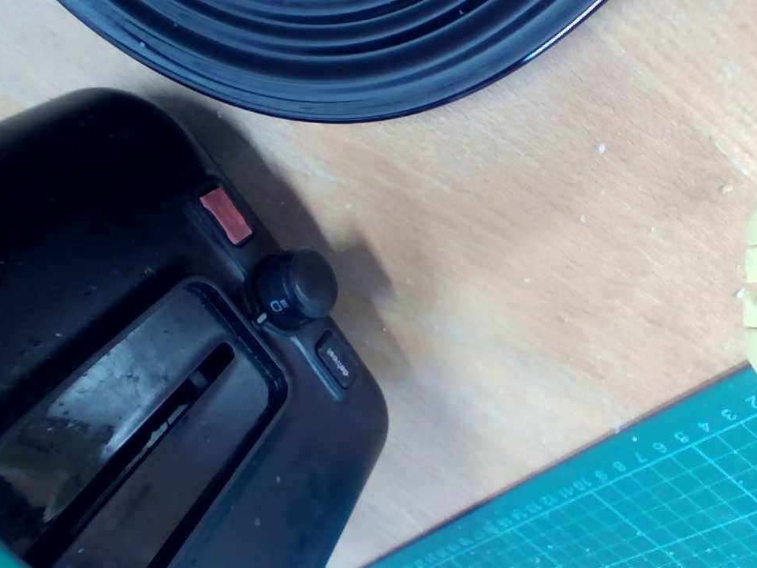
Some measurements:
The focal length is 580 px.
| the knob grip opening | 37 mm |
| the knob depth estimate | 258 mm |
